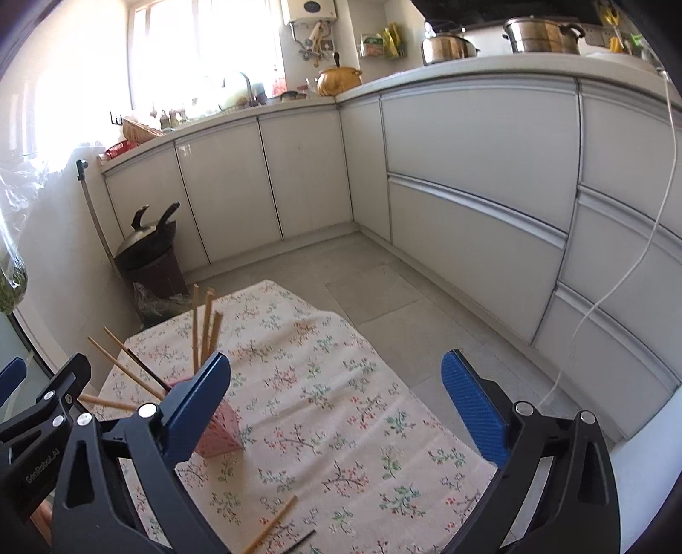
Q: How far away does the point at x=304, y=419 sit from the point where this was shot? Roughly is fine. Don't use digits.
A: thirty-three centimetres
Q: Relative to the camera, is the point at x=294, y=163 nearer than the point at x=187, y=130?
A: no
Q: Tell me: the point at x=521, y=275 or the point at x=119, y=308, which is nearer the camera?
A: the point at x=521, y=275
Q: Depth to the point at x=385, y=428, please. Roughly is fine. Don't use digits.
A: thirty centimetres
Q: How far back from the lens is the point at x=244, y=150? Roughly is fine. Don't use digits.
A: one hundred four centimetres
